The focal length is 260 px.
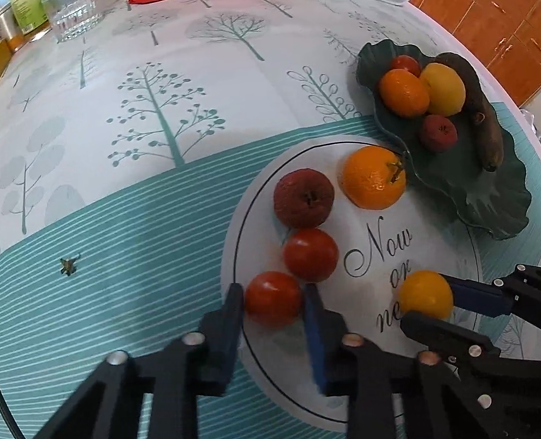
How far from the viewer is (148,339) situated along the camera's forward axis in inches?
4.40

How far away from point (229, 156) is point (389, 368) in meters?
0.142

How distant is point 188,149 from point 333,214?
100mm

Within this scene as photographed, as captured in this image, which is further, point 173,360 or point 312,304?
point 312,304

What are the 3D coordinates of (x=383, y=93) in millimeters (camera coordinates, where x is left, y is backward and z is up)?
(-93, -177, 105)

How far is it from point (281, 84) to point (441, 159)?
5.93 inches

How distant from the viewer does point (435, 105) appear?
181 millimetres

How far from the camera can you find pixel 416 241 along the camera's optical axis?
0.511 ft

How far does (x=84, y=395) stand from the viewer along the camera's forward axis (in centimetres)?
4.5

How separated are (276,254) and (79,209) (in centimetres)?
12.8

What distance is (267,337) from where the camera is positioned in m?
0.122

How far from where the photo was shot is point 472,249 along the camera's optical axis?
0.163 meters

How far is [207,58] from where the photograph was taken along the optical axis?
192mm

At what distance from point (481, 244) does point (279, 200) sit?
0.188m

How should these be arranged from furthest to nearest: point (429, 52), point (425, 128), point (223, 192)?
point (429, 52)
point (425, 128)
point (223, 192)

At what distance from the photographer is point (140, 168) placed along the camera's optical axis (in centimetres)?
14.5

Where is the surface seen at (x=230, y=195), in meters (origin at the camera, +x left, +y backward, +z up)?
(0.023, -0.147, 0.014)

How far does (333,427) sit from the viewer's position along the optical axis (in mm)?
106

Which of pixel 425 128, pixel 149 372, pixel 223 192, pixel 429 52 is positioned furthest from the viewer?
pixel 429 52

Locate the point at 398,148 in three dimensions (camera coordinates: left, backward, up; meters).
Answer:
(-0.104, -0.185, 0.059)

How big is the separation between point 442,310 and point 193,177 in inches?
6.48

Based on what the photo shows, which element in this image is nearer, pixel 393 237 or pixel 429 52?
pixel 393 237

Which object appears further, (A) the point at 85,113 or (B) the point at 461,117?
(B) the point at 461,117
